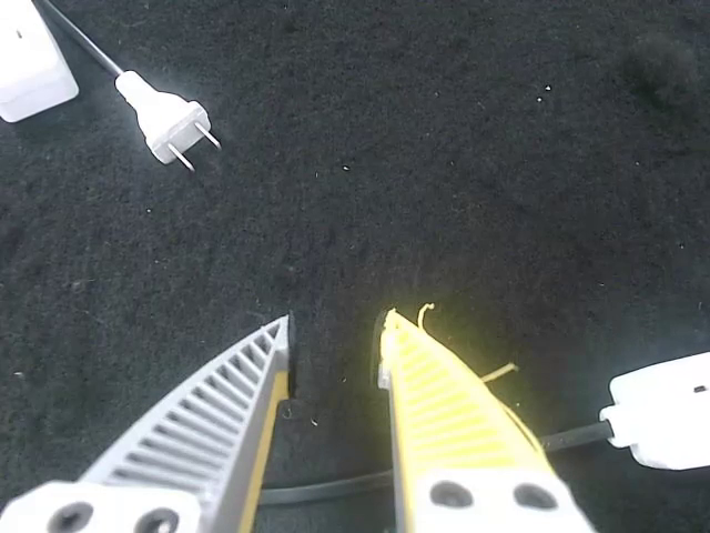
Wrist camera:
Taking depth into account, pixel (x=43, y=60) and the white loose plug at (x=168, y=111) are five centimetres apart.
Of pixel (x=43, y=60) and pixel (x=635, y=468), the one sitting further away is pixel (x=43, y=60).
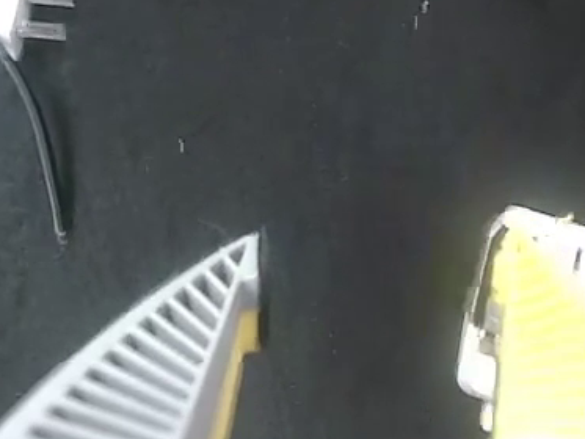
Taking depth into account, pixel (x=518, y=224) and the loose two-prong plug at (x=5, y=5) are sixteen centimetres apart.
